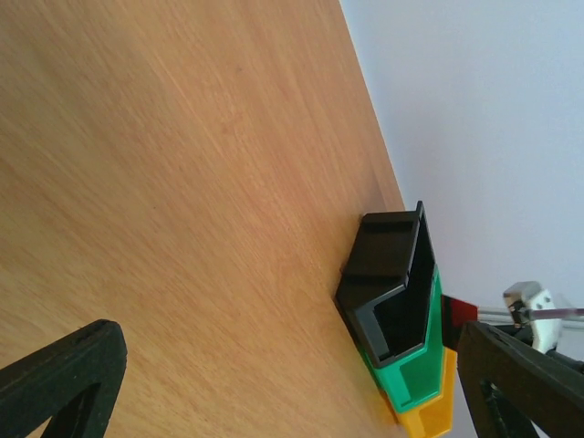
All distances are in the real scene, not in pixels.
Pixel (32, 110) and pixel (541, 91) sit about fifty-nine centimetres from each other.
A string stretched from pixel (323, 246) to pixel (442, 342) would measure twenty-nine centimetres.
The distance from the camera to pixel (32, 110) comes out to sixteen centimetres.
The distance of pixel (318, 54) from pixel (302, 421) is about thirty-nine centimetres.
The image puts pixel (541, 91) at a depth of forty-nine centimetres.
